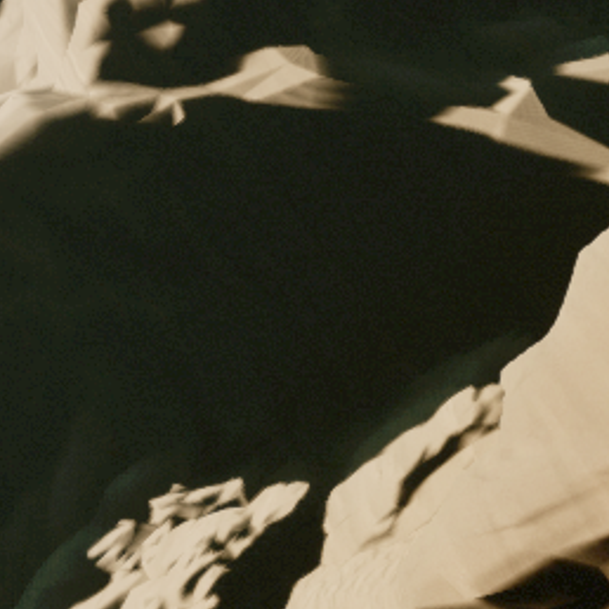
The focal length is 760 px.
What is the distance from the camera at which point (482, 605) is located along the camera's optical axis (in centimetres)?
1009

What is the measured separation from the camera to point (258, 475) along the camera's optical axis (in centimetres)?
1810

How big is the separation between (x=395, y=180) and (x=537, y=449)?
917cm

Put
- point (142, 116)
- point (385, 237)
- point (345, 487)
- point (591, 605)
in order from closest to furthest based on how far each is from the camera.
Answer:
point (591, 605)
point (345, 487)
point (385, 237)
point (142, 116)

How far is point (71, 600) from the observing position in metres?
17.0

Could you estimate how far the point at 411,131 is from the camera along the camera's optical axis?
59.6ft

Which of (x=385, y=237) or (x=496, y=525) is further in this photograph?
(x=385, y=237)

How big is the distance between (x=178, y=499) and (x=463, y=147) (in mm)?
10487

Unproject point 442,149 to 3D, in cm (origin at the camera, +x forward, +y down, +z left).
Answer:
(1784, -367, -313)

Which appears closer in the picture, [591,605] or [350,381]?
[591,605]

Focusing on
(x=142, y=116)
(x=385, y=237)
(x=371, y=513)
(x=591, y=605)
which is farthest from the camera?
(x=142, y=116)

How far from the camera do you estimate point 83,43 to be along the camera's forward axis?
2216 centimetres

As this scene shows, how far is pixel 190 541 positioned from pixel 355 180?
9247 millimetres

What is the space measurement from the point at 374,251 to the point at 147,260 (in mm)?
6329

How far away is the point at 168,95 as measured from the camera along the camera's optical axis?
796 inches

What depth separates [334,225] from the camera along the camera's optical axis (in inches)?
752

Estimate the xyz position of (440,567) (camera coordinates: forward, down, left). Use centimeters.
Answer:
(1035, 335, -169)

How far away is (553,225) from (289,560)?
8.99 metres

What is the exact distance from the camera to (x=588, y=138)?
16537 mm

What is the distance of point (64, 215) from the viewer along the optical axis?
67.2 feet

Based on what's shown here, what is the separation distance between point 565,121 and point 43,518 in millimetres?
16792

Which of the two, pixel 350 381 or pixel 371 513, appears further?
pixel 350 381

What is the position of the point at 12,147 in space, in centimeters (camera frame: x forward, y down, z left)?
(1950, -430, 796)
